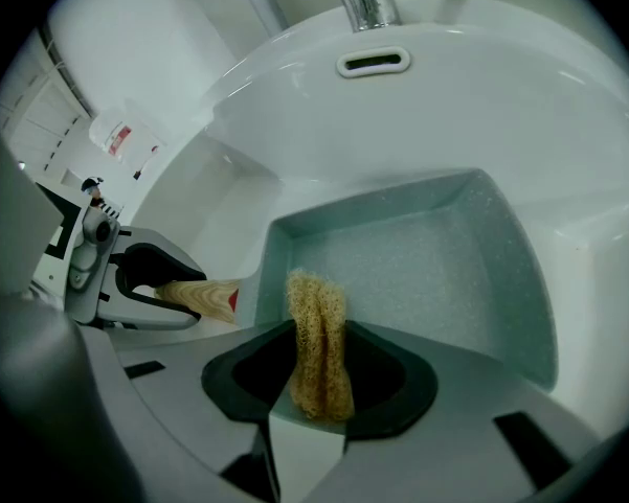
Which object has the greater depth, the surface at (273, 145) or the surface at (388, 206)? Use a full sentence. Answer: Comparing the surface at (273, 145) with the surface at (388, 206), the object at greater depth is the surface at (273, 145).
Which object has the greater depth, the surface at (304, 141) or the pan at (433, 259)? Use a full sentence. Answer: Comparing the surface at (304, 141) with the pan at (433, 259), the object at greater depth is the surface at (304, 141).
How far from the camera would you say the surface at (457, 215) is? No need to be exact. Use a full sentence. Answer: Relative to the camera, the surface at (457, 215) sits at a depth of 11 cm.
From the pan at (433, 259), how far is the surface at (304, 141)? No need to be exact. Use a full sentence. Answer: The estimated distance from the surface at (304, 141) to the pan at (433, 259) is 17 cm.
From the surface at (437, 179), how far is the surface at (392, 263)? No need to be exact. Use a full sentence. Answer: The real-world distance between the surface at (437, 179) and the surface at (392, 263) is approximately 8 cm.
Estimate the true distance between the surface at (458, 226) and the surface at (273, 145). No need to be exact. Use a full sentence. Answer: A string stretched from the surface at (458, 226) to the surface at (273, 145) would measure 22 cm.
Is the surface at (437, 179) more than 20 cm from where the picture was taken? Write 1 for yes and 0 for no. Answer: 0
